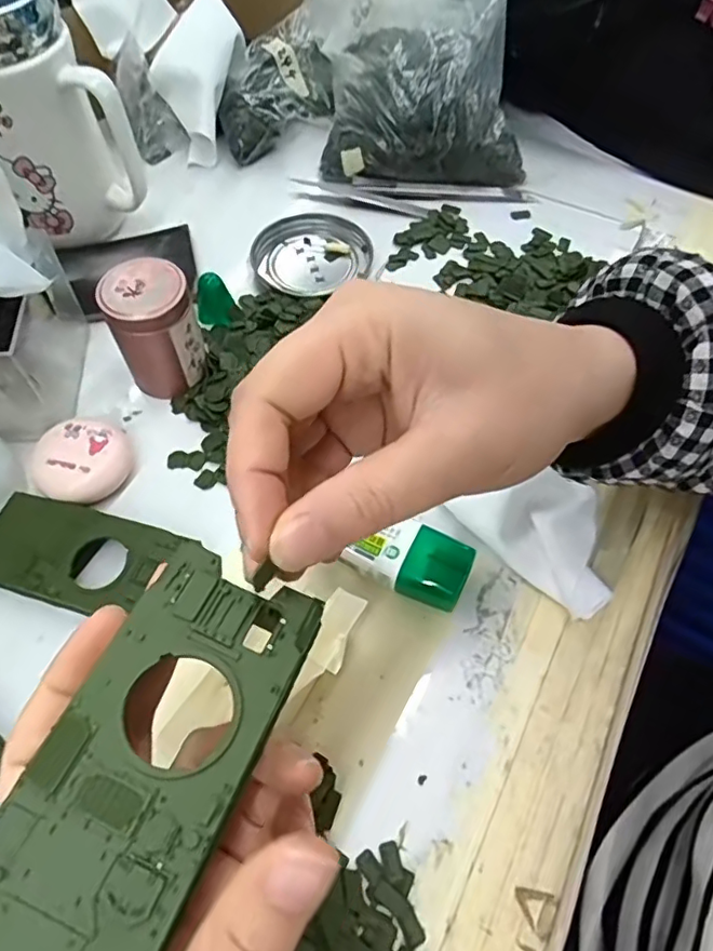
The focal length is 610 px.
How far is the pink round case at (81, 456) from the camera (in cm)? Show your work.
Opposite edges: (28, 462), (135, 462)
True size parallel to the image plane ≈ 5.6 cm
Apparent size = 135 − 28 = 107 px
Depth = focal length × true size / apparent size = 610 × 5.6 / 107 = 31.9 cm
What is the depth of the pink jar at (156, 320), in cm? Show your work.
Opposite edges: (122, 262), (185, 392)
True size parallel to the image plane ≈ 7.9 cm
Apparent size = √((185 − 122)² + (392 − 262)²) = 144 px
Depth = focal length × true size / apparent size = 610 × 7.9 / 144 = 33.5 cm
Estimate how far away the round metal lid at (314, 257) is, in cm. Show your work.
Opposite edges: (249, 255), (374, 255)
True size parallel to the image plane ≈ 8.5 cm
Apparent size = 374 − 249 = 125 px
Depth = focal length × true size / apparent size = 610 × 8.5 / 125 = 41.5 cm
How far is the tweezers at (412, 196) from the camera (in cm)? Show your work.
Opposite edges: (295, 188), (536, 202)
True size parallel to the image plane ≈ 17.6 cm
Apparent size = √((536 − 295)² + (202 − 188)²) = 241 px
Depth = focal length × true size / apparent size = 610 × 17.6 / 241 = 44.5 cm
